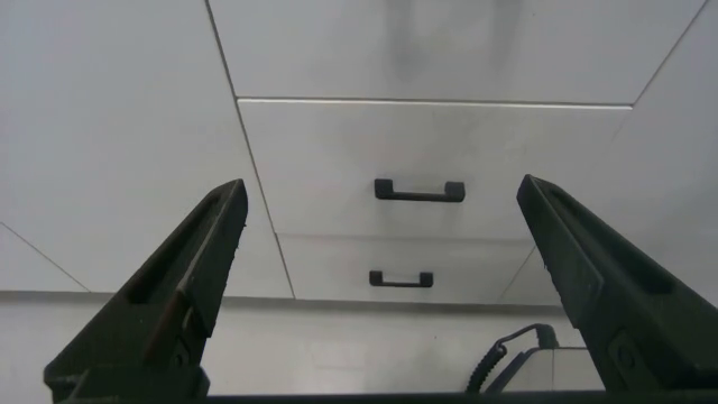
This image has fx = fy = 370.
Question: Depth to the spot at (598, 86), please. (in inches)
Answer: Approximately 12.9 inches.

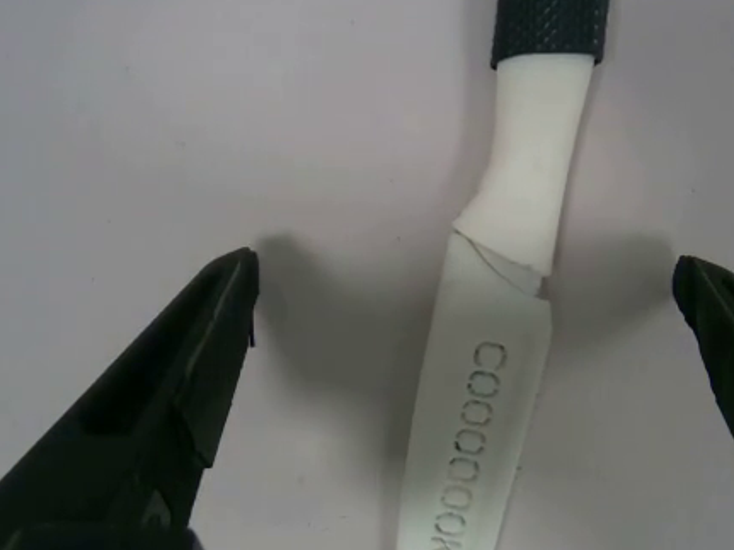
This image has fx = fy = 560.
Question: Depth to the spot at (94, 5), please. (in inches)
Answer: Approximately 6.4 inches.

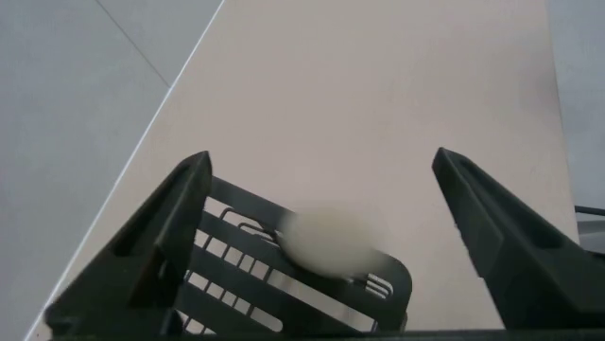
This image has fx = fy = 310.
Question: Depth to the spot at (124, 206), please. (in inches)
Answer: Approximately 18.7 inches.

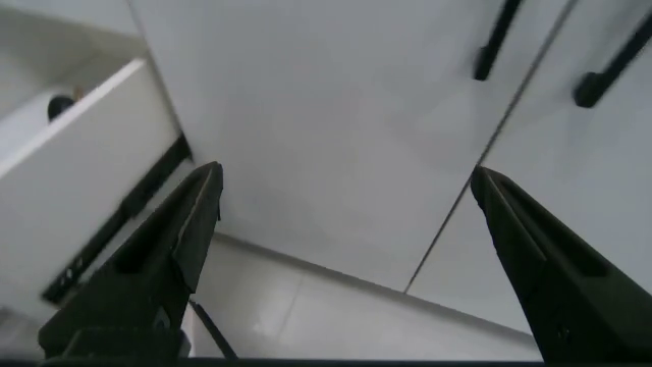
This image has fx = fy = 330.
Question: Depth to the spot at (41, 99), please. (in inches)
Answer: Approximately 22.8 inches.

